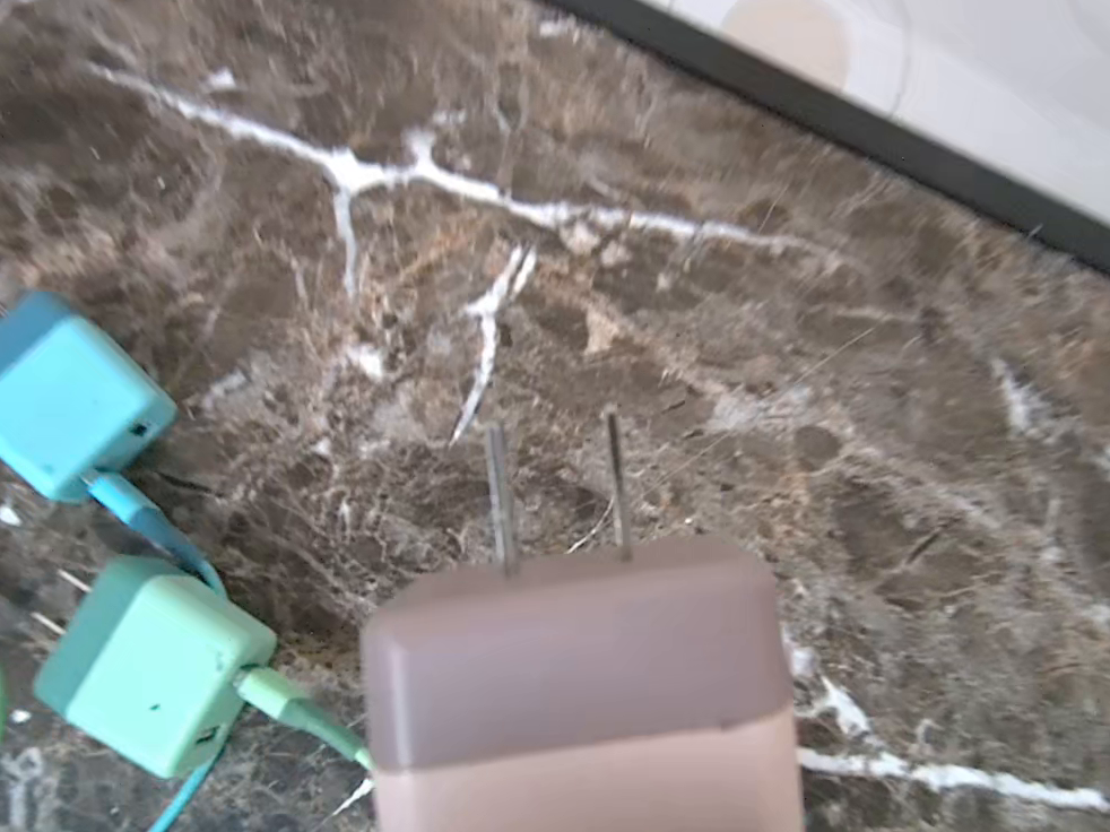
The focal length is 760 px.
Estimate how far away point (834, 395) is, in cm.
27.4
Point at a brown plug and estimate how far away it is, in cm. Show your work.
Pixel: (579, 687)
Edges: (375, 784), (793, 738)
Apparent span = sqrt((793 - 375)^2 + (784 - 738)^2) = 421 px
Physical span: about 4.0 cm
Depth = focal length * physical span / apparent span = 760 * 4.0 / 421 = 7.2 cm
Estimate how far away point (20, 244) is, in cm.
25.5
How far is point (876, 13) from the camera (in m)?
0.295
